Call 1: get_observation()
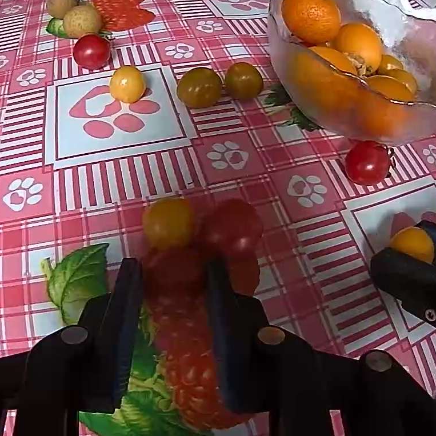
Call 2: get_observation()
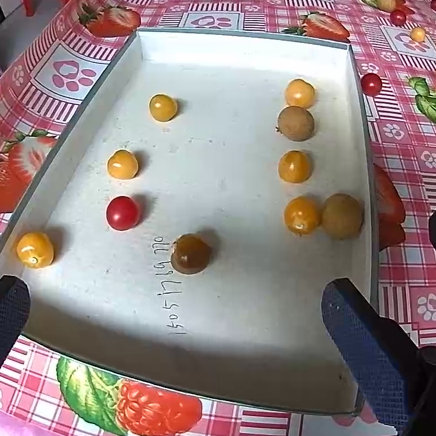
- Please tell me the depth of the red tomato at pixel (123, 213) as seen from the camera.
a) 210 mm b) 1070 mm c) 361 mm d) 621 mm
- a)
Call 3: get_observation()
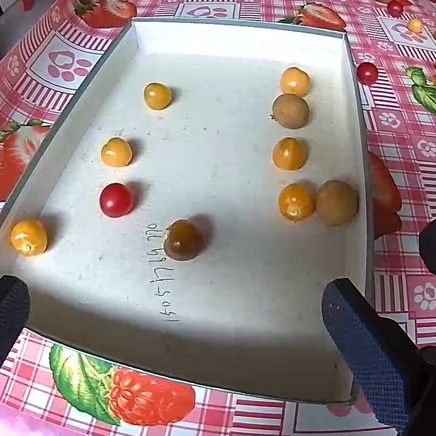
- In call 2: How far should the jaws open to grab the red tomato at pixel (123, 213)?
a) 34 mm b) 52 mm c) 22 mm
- c)
